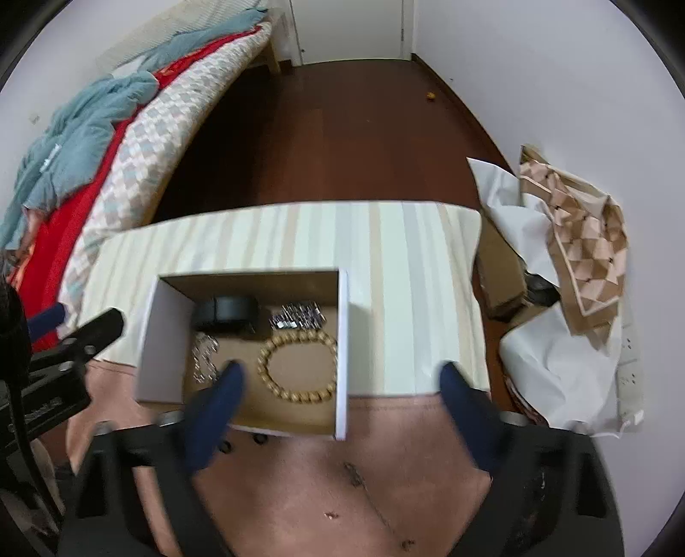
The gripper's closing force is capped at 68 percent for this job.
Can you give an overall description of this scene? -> The view looks down at a work surface in a room with white walls, with an open box of jewelry and small items on it. Parts of the gripper show at the bottom and left edges. Behind the surface are a reddish-brown floor, a bed with rumpled bedding and a pale door.
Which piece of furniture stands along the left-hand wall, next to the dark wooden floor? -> A bed stands along the left-hand wall.
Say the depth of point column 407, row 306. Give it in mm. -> 252 millimeters.
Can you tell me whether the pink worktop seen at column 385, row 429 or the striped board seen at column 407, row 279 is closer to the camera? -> The pink worktop.
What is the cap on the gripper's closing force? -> The closing force is capped at 68 percent.
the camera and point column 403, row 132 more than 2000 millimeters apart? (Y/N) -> N.
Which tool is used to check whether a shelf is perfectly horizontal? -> A spirit level
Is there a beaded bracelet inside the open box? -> Yes, a bracelet of tan beads is lying in the box.
